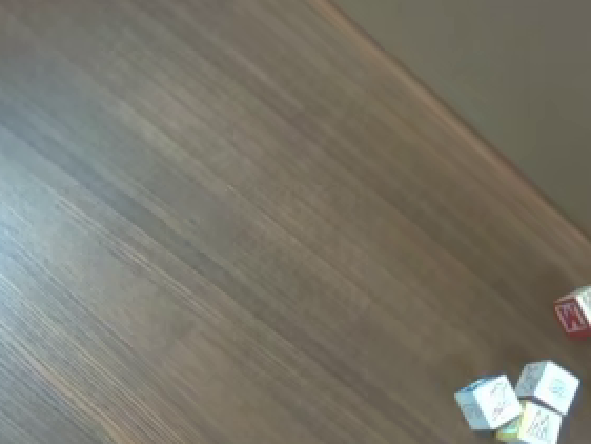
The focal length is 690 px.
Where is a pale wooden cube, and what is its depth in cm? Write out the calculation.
Pixel: (549, 386)
Edge pixels: (523, 374), (573, 395)
Span in the image = sqrt((573 - 523)^2 + (395 - 374)^2) = 54 px
Real span: about 3.9 cm
Depth = focal length * real span / span in the image = 690 * 3.9 / 54 = 49.8 cm
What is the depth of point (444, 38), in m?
0.536
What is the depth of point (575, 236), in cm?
57.2
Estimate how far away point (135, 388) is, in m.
0.469
